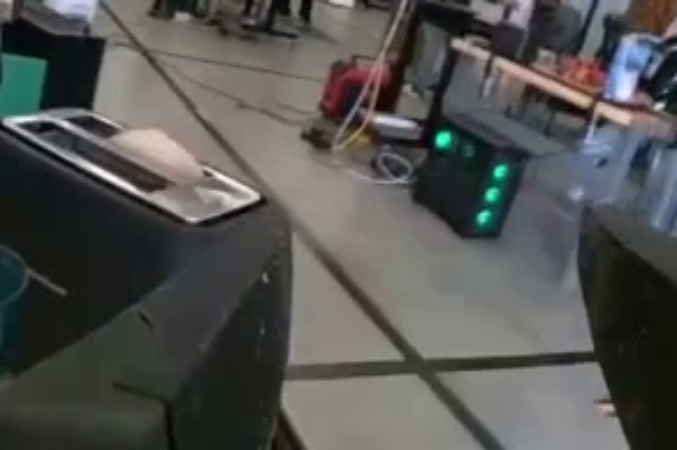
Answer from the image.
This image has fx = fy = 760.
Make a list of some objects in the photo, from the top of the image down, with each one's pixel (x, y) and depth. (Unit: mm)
1. blue water jug: [634, 54], 3280 mm
2. red machine: [346, 80], 4635 mm
3. black computer tower: [471, 172], 3636 mm

